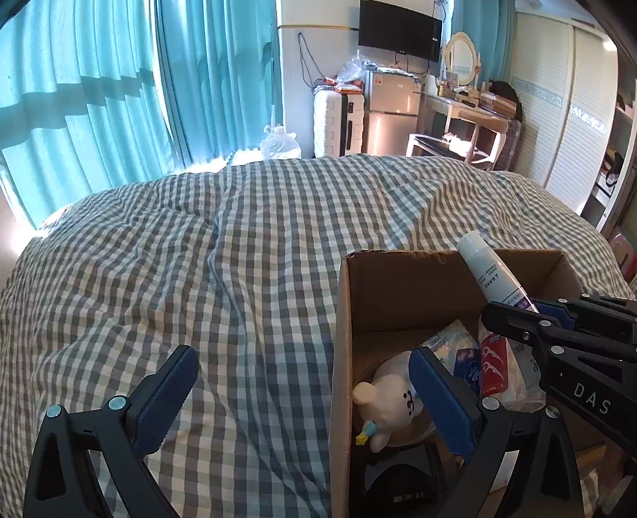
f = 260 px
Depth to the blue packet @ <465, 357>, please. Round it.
Approx. 19 cm

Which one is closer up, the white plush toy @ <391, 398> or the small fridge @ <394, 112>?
The white plush toy

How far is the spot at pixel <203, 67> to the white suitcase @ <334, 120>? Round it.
Approx. 110 cm

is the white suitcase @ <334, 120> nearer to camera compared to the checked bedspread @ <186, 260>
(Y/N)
N

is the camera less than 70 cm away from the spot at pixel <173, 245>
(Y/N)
Y

